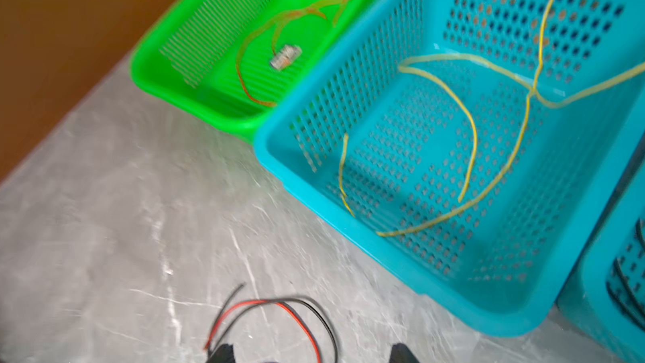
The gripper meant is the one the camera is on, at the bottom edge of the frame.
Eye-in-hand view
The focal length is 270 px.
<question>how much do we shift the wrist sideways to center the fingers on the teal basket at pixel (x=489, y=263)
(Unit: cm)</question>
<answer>From here, 16.1 cm right.</answer>
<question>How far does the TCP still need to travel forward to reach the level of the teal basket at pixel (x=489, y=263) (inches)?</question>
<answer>Estimated 5.6 in.</answer>
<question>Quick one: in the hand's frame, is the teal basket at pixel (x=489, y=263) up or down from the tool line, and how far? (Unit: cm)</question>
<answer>Move the gripper 7.1 cm down.</answer>
